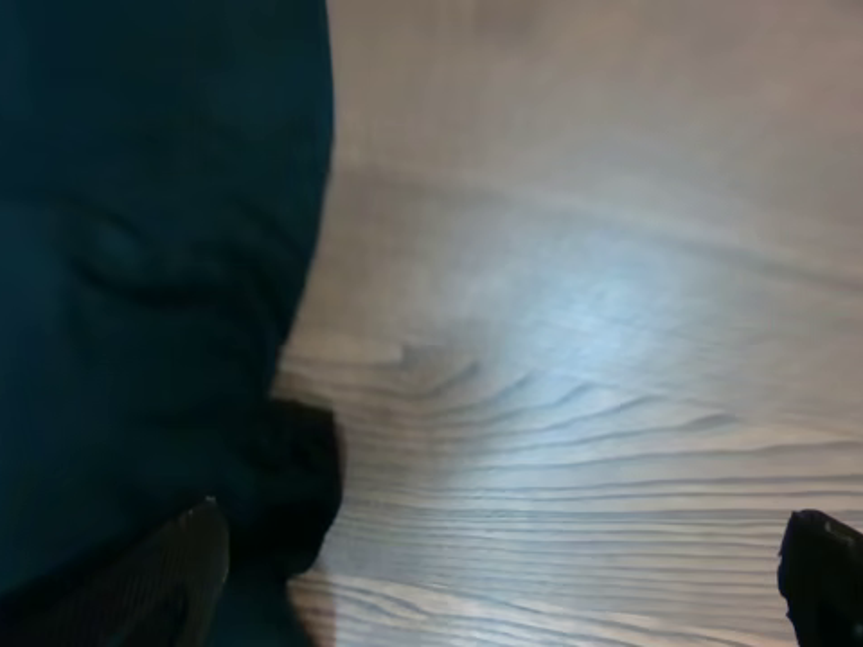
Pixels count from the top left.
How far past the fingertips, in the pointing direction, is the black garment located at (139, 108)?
22 cm
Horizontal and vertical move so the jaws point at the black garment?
left by 17 cm / up by 4 cm
